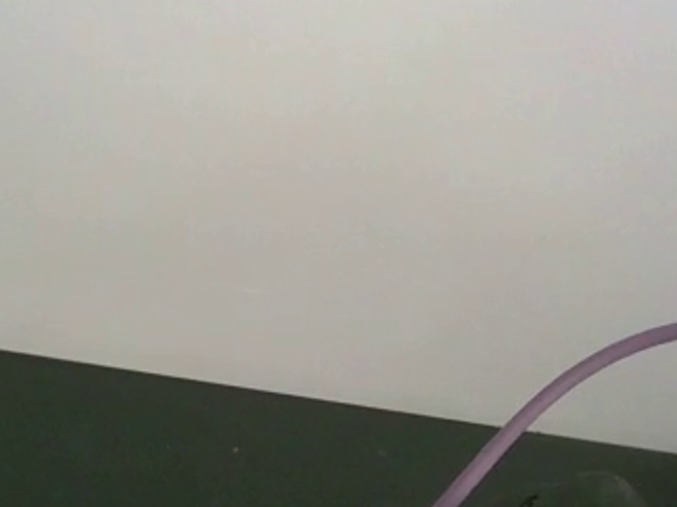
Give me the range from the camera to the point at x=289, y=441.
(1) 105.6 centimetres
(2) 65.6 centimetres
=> (2) 65.6 centimetres
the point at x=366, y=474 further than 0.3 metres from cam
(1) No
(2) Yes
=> (2) Yes
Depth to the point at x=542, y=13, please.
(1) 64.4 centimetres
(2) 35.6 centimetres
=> (1) 64.4 centimetres
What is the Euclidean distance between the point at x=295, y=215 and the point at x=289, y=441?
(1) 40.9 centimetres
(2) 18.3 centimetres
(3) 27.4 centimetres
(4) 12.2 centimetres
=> (2) 18.3 centimetres
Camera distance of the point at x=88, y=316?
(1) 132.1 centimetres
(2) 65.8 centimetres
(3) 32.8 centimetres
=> (2) 65.8 centimetres
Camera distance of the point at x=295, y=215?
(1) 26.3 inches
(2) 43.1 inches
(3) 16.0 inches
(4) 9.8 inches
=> (1) 26.3 inches
